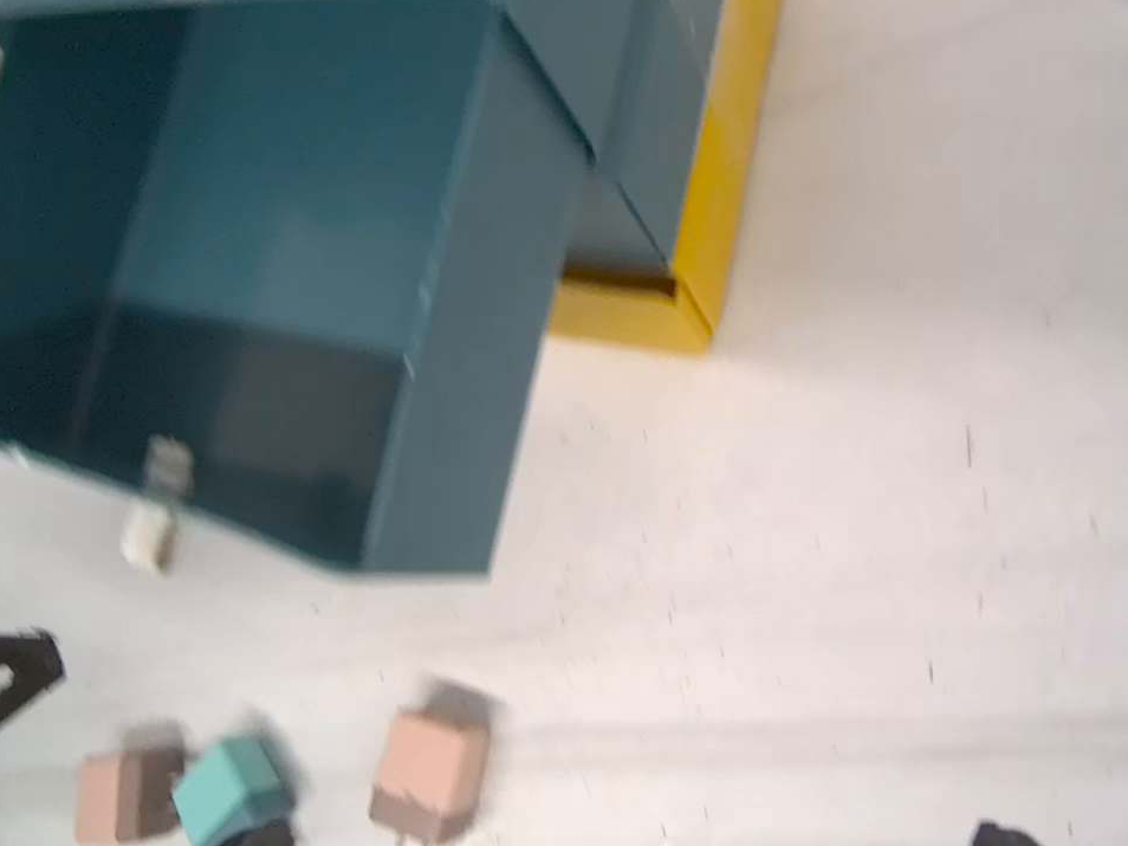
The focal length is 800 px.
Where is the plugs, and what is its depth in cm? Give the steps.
Pixel: (432, 775)
Edge pixels: (376, 776), (476, 806)
Span in the image = sqrt((476 - 376)**2 + (806 - 776)**2) = 104 px
Real span ~ 4.6 cm
Distance from the camera = focal length * real span / span in the image = 800 * 4.6 / 104 = 35.4 cm
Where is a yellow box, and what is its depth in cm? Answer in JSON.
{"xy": [741, 77], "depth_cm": 35.4}
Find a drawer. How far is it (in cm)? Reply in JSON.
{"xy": [283, 226], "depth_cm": 26.4}
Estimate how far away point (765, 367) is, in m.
0.367
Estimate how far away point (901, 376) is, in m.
0.346
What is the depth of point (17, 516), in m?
0.508
